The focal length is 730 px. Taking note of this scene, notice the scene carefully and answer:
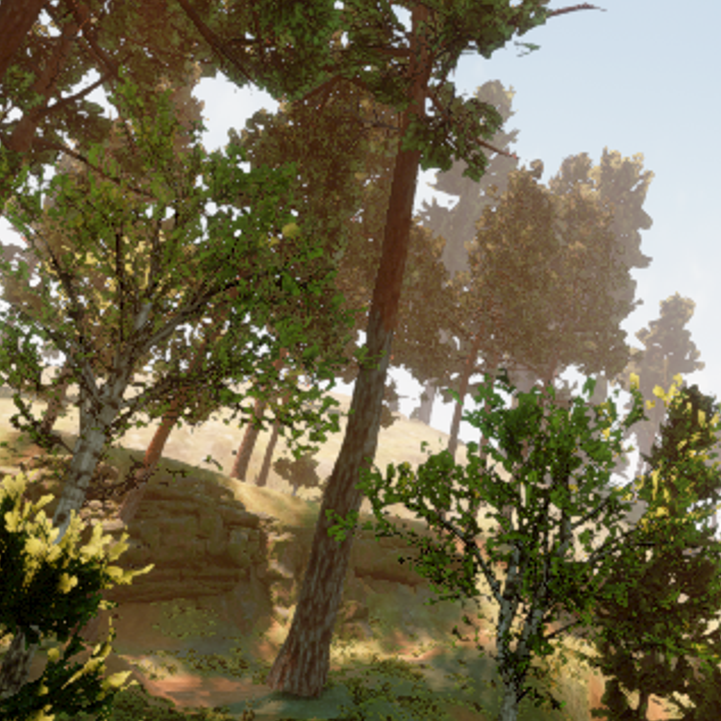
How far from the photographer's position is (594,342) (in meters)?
62.8

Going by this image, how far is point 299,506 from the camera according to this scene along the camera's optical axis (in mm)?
43375

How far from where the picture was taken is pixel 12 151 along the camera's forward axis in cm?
2555

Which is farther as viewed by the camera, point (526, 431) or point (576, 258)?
point (576, 258)

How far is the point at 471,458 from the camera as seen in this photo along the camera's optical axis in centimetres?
1320

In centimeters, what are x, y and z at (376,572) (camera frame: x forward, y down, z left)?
(4016, 1170, -112)

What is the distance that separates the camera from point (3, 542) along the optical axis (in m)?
5.00

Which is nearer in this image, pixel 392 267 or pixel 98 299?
pixel 392 267

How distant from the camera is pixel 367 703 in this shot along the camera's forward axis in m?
24.4

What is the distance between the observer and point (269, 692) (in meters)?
27.0

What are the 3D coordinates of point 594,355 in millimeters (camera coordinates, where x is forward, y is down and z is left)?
(64769, -370, -21854)

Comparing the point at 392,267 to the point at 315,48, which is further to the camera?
the point at 392,267

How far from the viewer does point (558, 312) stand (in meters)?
65.0

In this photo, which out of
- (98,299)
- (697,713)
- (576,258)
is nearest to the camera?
(697,713)

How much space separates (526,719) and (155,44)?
31.4 metres

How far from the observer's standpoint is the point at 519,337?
54.0 metres

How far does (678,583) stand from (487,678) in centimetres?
896

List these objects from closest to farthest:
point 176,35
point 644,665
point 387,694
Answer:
point 644,665, point 387,694, point 176,35

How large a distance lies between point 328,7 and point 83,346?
39.4 feet

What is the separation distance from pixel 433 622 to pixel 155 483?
1609cm

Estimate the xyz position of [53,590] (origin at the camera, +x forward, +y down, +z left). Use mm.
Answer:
(5274, 1574, 2041)

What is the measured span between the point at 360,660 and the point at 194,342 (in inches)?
728

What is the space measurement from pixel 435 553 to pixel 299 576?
1060 inches
